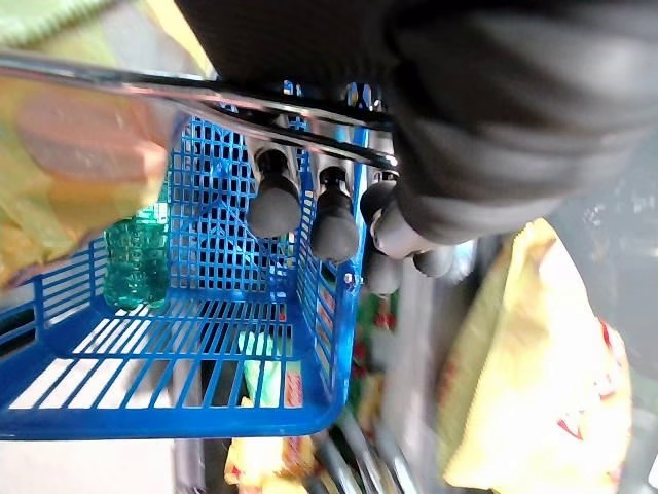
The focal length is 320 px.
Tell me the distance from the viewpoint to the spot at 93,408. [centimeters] approximately 24.9 centimeters
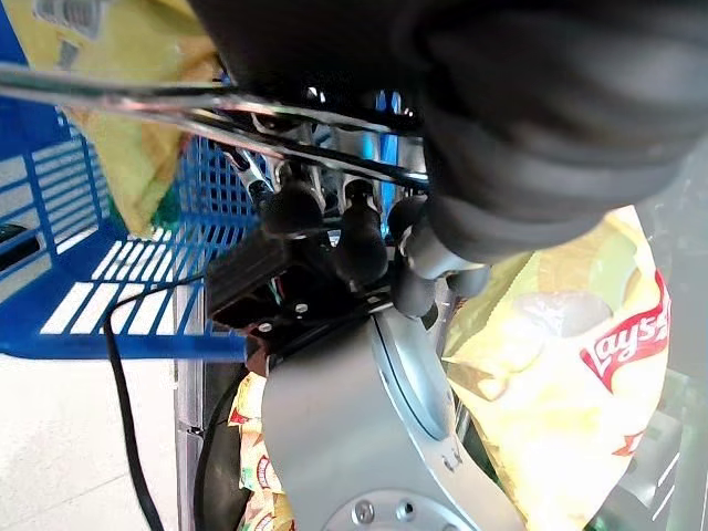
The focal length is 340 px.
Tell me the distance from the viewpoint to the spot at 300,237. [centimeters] approximately 12.0 centimeters
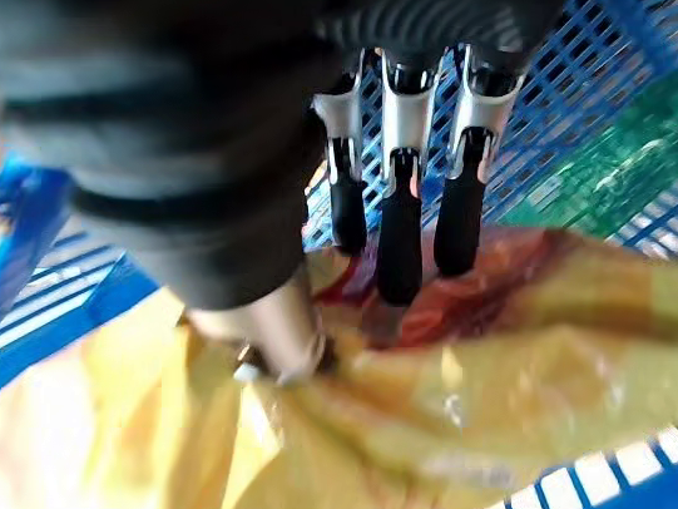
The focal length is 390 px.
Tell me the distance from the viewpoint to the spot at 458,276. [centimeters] approximately 13.6 centimeters
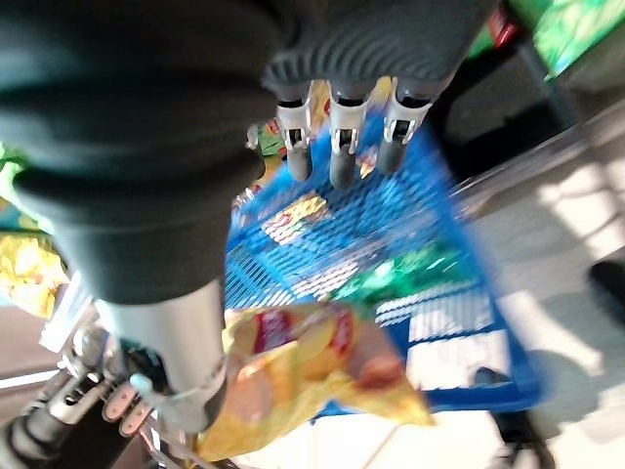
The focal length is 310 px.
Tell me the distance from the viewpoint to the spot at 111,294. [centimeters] approximately 7.9 centimeters
